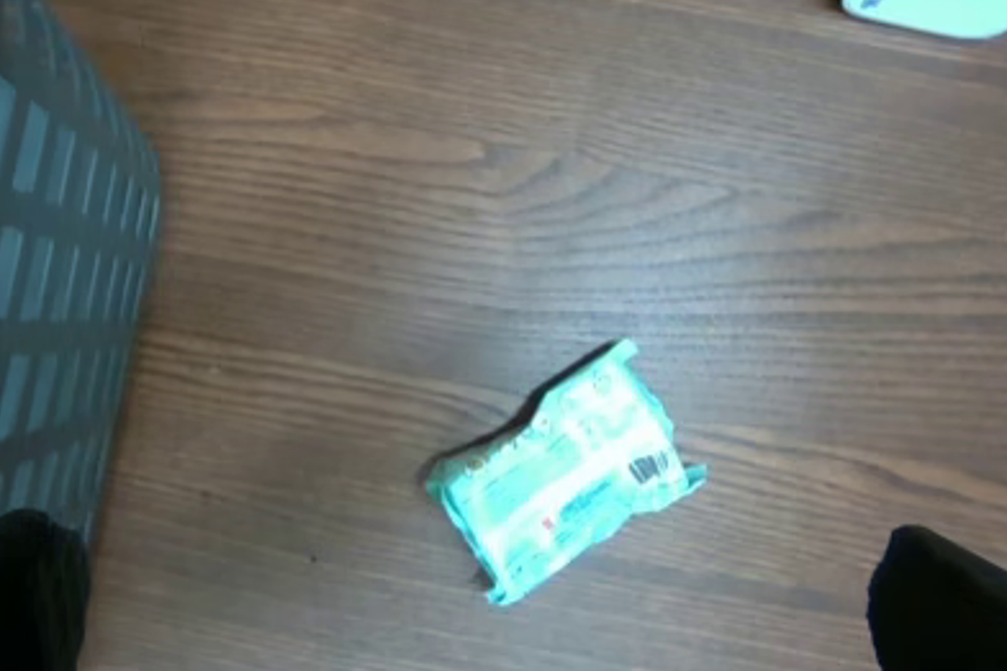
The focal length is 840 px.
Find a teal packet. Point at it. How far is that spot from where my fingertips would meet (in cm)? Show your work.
Where the fingertips would meet: pixel (465, 563), depth ~ 9.5 cm
Teal packet: pixel (538, 492), depth ~ 38.3 cm
Forward = object depth - fingertip depth = 38.3 - 9.5 = 28.8 cm
Right of the fingertips ~ 3.1 cm
Down from the fingertips ~ 6.9 cm
Total distance = sqrt(forward**2 + right**2 + down**2) = sqrt(28.8**2 + 3.1**2 + 6.9**2) = 29.8 cm
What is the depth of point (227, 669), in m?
0.40
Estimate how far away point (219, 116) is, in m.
0.42
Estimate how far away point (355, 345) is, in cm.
41.5
